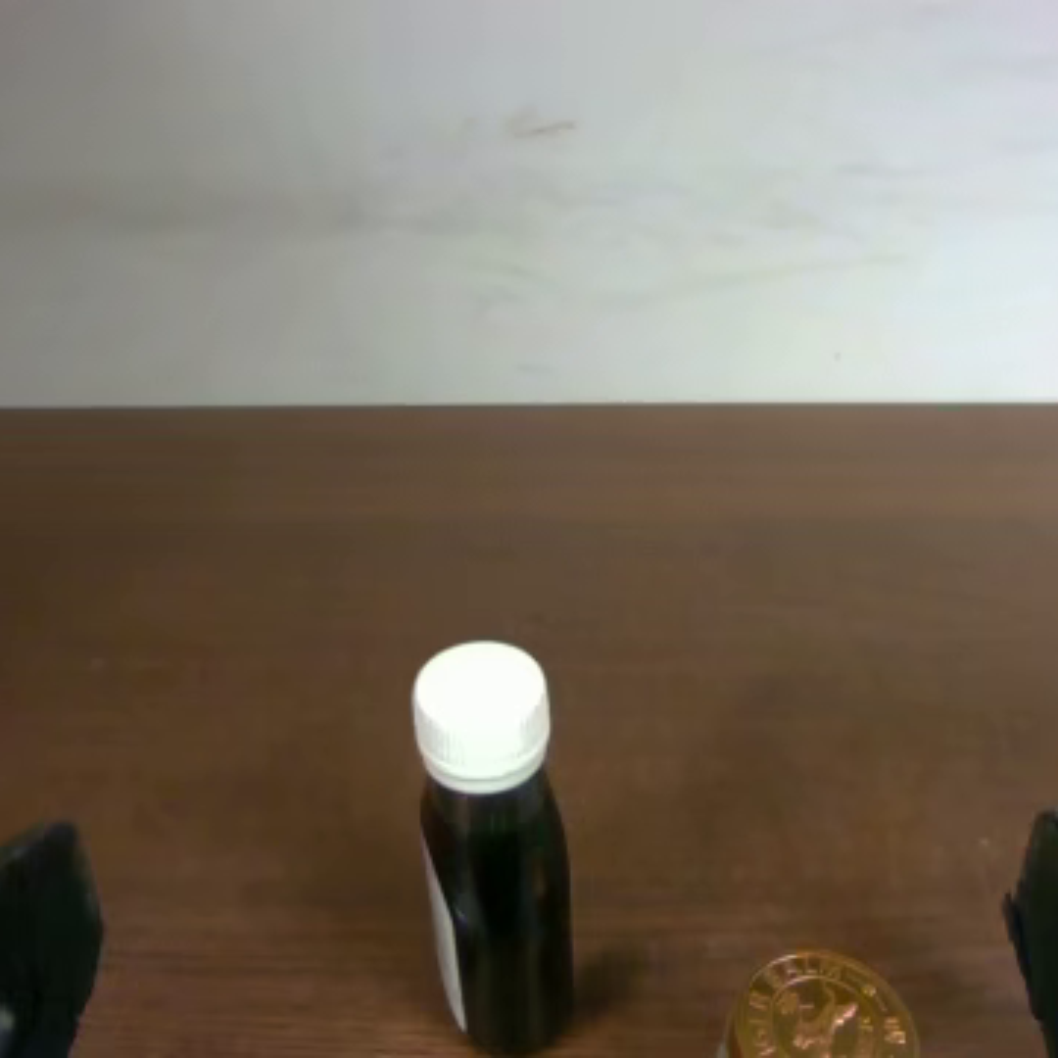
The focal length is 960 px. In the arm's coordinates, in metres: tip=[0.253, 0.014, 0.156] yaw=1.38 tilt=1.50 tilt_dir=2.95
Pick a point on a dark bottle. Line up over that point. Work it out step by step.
Dark bottle: at (480, 695)
Going straight down, the gripper lands: below the picture
Error right in the picture: about -0.018 m
Error up in the picture: about 0.096 m
Picture right, in the arm's axes = (cos(yaw), sin(yaw)) = (cos(1.38), sin(1.38)) = (0.190, 0.982)
Picture up, in the arm's axes = (-sin(yaw), cos(yaw)) = (-0.982, 0.190)
Move = error right * picture right + error up * picture up = -0.018 * (0.190, 0.982) + 0.096 * (-0.982, 0.190) = (-0.098, 0.001) m
Target = tip + move = (0.253, 0.014) + (-0.098, 0.001) = (0.155, 0.015) m
Distance to move = sqrt((-0.098)^2 + 0.001^2) = 0.098 m
Lined up already (within 0.02 m)? 0.098 >= 0.02, so no
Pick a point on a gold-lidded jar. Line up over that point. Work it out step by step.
Gold-lidded jar: at (818, 1012)
Going straight down, the gripper lands: below the picture
Error right in the picture: about 0.055 m
Error up in the picture: about 0.060 m
Picture right, in the arm's axes = (cos(yaw), sin(yaw)) = (cos(1.38), sin(1.38)) = (0.190, 0.982)
Picture up, in the arm's axes = (-sin(yaw), cos(yaw)) = (-0.982, 0.190)
Move = error right * picture right + error up * picture up = 0.055 * (0.190, 0.982) + 0.060 * (-0.982, 0.190) = (-0.048, 0.065) m
Target = tip + move = (0.253, 0.014) + (-0.048, 0.065) = (0.205, 0.079) m
Distance to move = sqrt((-0.048)^2 + 0.065^2) = 0.081 m
Lined up already (within 0.02 m)? 0.081 >= 0.02, so no
